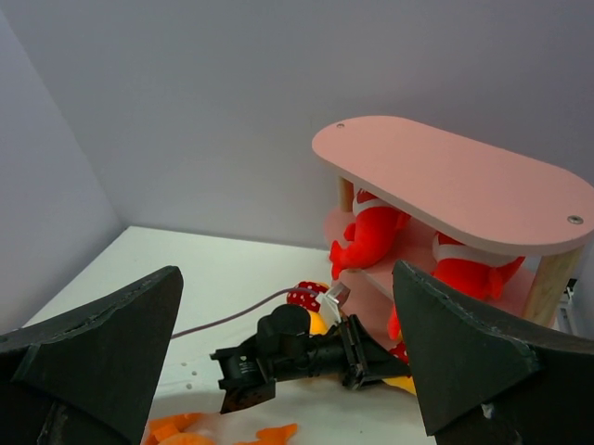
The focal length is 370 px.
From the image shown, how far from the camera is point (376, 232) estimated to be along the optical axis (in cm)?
54.7

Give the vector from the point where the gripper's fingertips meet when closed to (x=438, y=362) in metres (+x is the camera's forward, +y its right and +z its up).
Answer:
(-0.049, 0.044, -0.019)

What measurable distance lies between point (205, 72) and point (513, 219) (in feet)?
2.02

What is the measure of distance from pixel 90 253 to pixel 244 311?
0.55 m

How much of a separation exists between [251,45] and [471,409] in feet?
2.30

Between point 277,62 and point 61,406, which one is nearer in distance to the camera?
point 61,406

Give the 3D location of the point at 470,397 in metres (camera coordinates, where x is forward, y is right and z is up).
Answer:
(0.082, 0.039, -0.039)

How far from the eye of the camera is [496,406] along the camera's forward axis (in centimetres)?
7.1

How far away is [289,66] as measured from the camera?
66.7 centimetres

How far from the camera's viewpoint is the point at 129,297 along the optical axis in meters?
0.11

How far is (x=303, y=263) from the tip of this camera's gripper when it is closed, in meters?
0.73

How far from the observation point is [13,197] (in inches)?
32.54

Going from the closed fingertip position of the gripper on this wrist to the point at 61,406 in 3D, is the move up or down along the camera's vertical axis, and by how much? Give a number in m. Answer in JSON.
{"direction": "down", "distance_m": 0.018}

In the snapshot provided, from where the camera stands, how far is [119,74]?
2.604 ft

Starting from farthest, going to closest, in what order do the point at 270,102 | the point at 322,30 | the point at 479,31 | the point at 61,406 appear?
the point at 270,102 → the point at 322,30 → the point at 479,31 → the point at 61,406

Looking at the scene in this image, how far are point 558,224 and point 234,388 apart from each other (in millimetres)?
415

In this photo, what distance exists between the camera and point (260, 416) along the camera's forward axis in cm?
59.8

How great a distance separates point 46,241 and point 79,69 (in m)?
0.43

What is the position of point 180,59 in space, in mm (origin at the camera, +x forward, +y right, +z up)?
(727, -236, 331)

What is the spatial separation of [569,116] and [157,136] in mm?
820

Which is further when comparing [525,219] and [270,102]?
[270,102]

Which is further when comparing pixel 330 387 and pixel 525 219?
pixel 330 387

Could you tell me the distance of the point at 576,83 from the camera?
0.54m

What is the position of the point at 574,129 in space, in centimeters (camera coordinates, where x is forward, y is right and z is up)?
(58.1, 44.3, 15.4)

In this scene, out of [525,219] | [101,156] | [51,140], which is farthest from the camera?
[101,156]

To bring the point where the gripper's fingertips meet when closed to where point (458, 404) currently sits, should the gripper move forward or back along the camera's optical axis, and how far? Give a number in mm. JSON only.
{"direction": "back", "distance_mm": 61}

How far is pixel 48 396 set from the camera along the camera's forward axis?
0.233ft
